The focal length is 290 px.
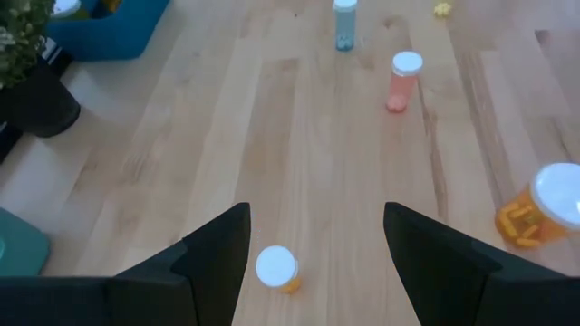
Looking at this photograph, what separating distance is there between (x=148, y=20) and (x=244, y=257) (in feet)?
1.507

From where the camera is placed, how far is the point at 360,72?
350 mm

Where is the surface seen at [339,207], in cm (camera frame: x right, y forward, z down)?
(4.3, 26.9, 3.8)

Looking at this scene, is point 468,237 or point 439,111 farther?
point 439,111

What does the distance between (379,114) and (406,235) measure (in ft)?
0.808

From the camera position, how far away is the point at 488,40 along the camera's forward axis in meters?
0.351

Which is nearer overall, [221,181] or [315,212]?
[315,212]

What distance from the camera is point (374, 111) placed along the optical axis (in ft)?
1.046

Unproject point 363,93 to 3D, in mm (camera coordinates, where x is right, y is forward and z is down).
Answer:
(81, 333, -82)

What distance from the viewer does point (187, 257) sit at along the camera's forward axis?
2.60 inches

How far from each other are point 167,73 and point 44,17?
13.6 cm

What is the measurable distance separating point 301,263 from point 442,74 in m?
0.262

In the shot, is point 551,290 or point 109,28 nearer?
point 551,290

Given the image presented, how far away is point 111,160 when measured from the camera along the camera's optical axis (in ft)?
1.088

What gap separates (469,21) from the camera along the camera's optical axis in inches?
14.64

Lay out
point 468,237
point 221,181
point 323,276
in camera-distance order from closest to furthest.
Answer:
1. point 468,237
2. point 323,276
3. point 221,181

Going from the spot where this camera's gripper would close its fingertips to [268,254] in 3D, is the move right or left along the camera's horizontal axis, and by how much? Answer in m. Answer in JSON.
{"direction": "left", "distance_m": 0.026}

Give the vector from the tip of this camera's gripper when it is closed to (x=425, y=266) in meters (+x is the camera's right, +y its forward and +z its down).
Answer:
(0.026, -0.029, 0.009)

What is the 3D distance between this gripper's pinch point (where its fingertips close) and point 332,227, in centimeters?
15.8

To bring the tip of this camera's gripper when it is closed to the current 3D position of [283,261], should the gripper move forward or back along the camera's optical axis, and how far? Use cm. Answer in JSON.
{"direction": "forward", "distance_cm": 8.2}

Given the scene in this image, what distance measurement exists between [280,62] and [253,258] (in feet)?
0.811

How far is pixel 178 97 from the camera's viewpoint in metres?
0.369

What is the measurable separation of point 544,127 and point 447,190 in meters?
0.123

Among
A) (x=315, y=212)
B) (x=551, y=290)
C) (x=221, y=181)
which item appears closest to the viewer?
(x=551, y=290)

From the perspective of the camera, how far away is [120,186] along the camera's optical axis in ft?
1.023

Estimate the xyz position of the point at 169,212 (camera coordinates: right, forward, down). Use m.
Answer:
(-0.121, 0.289, 0.046)

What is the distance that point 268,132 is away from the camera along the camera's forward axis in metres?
0.323
